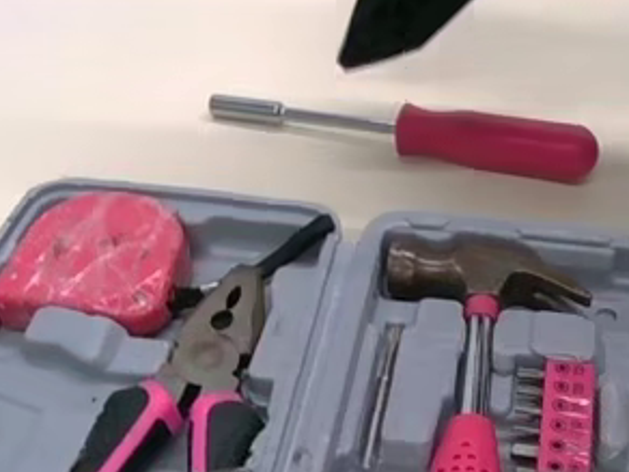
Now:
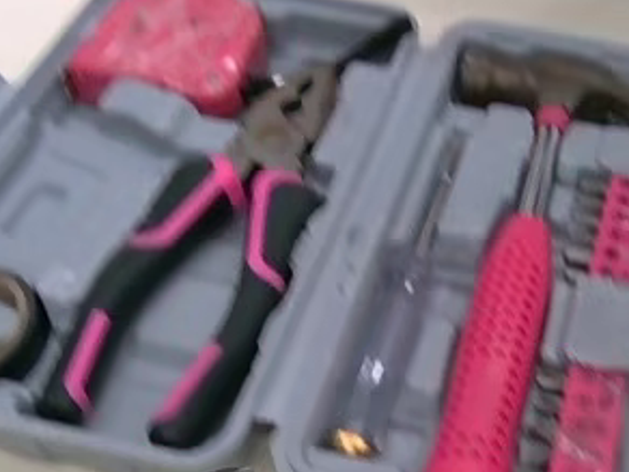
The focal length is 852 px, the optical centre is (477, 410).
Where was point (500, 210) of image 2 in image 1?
[443, 411]
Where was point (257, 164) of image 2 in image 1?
[193, 385]
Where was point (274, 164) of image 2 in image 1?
[210, 383]
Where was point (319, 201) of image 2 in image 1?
[261, 419]
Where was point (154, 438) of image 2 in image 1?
out of view
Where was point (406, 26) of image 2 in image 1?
[329, 226]
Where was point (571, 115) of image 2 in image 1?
[500, 301]
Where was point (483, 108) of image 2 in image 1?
[413, 303]
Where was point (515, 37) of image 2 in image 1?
[437, 226]
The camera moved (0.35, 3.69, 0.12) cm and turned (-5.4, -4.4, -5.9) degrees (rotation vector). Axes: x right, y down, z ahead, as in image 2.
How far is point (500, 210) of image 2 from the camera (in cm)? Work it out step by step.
Same point in image 1: (443, 411)
Lens distortion: small
Corrected for the turn = (443, 411) rotated by (5.4, 4.4, 5.9) degrees = (513, 330)
Shift in y = 330 - 210 = 120 px
Pixels from centre = 330 - 410 = -80 px
Depth = (focal length * move down - pixels from centre * move ahead) / shift = (852 * 3.69 - (-80) * 0.12) / 120 = (3143.88 - (-9.6)) / 120 = 3153.48 / 120 = 26.3 cm
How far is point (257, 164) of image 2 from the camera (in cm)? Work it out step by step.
Same point in image 1: (193, 385)
Lens distortion: small
Corrected for the turn = (193, 385) rotated by (5.4, 4.4, 5.9) degrees = (270, 280)
Shift in y = 280 - 164 = 116 px
Pixels from centre = 280 - 410 = -130 px
Depth = (focal length * move down - pixels from centre * move ahead) / shift = (852 * 3.69 - (-130) * 0.12) / 116 = (3143.88 - (-15.6)) / 116 = 3159.48 / 116 = 27.2 cm
